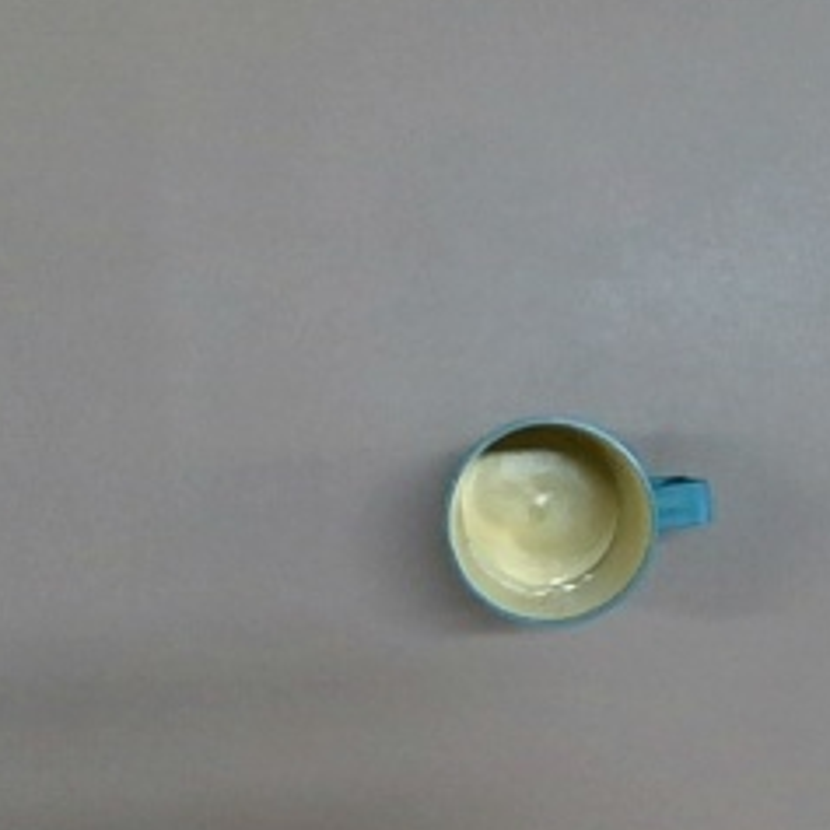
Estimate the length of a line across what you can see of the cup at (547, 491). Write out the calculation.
Actual size ≈ 9.4 cm
Edge pixels: (493, 432), (633, 585)
Apparent size = √((633 − 493)² + (585 − 432)²) = 207 px
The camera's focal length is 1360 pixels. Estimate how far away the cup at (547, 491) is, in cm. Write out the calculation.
Distance from the camera = focal length × actual size / apparent size = 1360 × 9.4 / 207 = 61.8 cm
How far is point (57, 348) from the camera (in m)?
0.606
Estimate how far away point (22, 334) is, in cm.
60.5
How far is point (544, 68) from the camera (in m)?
0.604
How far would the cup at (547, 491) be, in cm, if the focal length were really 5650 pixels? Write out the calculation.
Distance from the camera = focal length × actual size / apparent size = 5650 × 9.4 / 207 = 256.6 cm
